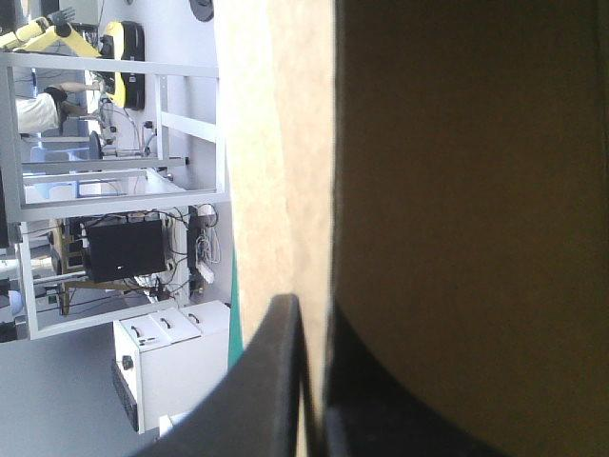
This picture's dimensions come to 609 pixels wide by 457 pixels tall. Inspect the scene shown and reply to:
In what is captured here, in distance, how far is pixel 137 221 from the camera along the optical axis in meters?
2.806

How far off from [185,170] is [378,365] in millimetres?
3144

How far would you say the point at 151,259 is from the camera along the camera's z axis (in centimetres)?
286.1

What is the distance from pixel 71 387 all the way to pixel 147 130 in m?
1.802

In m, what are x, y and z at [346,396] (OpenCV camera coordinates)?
(0.007, 0.030, 0.073)

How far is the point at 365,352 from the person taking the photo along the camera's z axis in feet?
0.286

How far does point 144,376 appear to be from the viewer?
211.0 cm

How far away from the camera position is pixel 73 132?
4010mm

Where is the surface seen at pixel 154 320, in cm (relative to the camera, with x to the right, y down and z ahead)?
(-73.8, 58.3, 239.1)

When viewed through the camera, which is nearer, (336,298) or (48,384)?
(336,298)

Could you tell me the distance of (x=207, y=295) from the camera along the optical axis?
2.841 m

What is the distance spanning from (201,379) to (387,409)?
242.0cm

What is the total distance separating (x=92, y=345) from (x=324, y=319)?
3595 mm

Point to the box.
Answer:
(457, 190)

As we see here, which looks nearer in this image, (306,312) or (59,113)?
(306,312)

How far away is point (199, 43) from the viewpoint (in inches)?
106.31

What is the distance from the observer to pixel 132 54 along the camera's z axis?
349.1cm

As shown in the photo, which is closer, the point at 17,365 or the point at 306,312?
the point at 306,312
